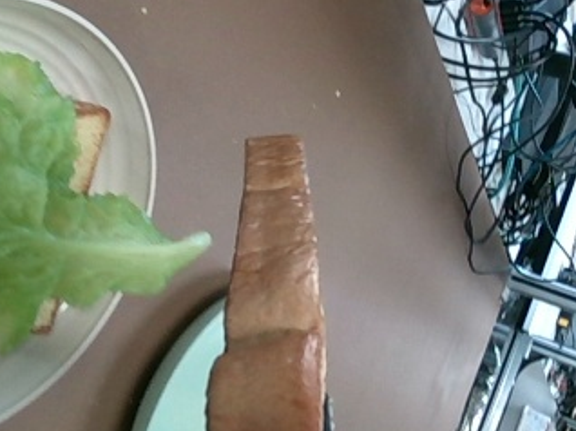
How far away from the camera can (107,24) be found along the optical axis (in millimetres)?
354

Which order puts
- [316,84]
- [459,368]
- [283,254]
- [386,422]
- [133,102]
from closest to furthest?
[283,254], [133,102], [316,84], [386,422], [459,368]

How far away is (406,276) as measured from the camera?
0.88 m

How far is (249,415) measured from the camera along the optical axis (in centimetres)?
11.7

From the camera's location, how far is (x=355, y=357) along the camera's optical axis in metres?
0.81

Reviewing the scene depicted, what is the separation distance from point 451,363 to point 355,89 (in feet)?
2.57

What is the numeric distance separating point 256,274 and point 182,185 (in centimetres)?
31.3

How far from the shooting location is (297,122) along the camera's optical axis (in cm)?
54.2

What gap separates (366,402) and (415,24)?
47.8 centimetres

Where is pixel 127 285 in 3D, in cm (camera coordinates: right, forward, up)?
(-7.1, 31.9, -3.1)

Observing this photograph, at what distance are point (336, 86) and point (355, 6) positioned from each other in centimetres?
6.7

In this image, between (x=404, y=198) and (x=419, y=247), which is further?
(x=419, y=247)

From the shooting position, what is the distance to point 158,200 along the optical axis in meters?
0.43

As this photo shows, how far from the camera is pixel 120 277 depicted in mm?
315

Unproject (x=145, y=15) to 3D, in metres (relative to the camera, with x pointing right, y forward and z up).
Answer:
(-0.076, 0.372, 0.107)

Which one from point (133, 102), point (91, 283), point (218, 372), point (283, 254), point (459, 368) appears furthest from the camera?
point (459, 368)

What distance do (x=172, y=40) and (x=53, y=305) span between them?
15.7 cm

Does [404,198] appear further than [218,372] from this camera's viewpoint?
Yes

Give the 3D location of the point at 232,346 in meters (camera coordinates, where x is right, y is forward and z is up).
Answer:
(-0.009, 0.124, -0.023)

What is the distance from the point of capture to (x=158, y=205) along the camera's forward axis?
431 millimetres

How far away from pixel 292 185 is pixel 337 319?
57.8 cm

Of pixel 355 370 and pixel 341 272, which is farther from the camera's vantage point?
pixel 355 370

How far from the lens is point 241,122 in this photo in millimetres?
478
